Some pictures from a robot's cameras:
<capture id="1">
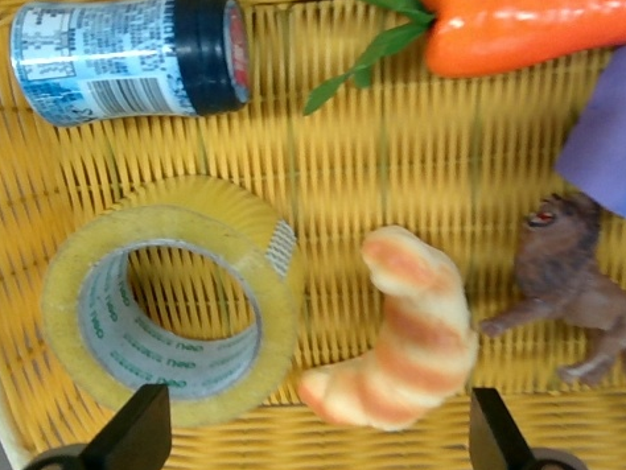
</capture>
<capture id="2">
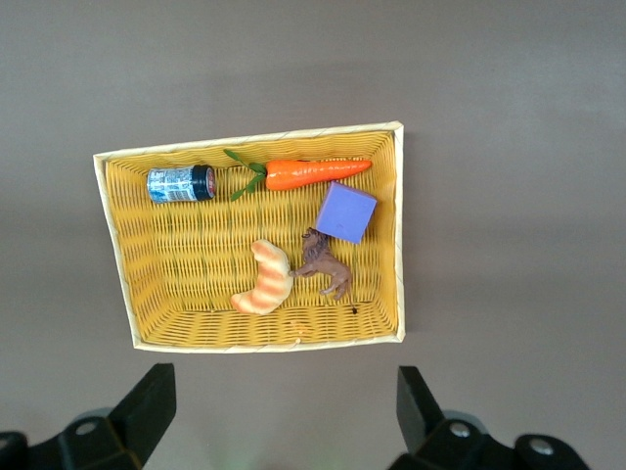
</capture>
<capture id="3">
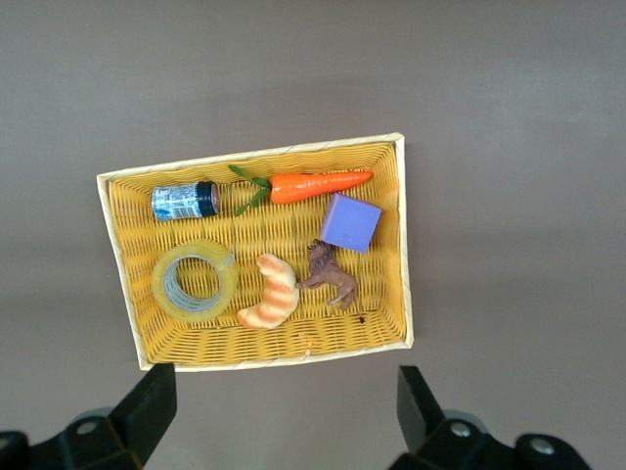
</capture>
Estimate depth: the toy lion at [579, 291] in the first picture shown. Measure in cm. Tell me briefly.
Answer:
It's roughly 22.7 cm from the lens.
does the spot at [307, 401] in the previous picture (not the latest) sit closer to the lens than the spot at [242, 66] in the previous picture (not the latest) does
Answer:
No
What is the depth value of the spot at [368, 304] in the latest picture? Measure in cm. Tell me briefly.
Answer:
I'd estimate 56.9 cm.
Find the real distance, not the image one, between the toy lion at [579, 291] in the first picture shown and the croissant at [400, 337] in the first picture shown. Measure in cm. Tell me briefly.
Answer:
8.6 cm
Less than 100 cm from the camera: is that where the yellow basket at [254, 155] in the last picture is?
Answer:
Yes
